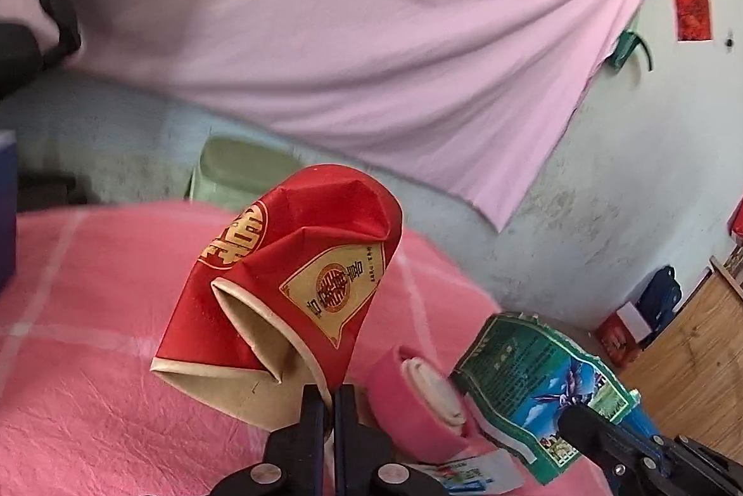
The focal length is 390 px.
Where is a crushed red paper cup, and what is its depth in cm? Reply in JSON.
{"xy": [283, 287], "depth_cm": 11.2}
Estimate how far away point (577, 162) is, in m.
1.07
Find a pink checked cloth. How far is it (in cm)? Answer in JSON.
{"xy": [36, 440], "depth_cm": 9.5}
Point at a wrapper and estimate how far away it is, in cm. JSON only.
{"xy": [542, 384], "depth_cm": 15.6}
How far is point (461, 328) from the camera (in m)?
0.25
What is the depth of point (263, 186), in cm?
74.9
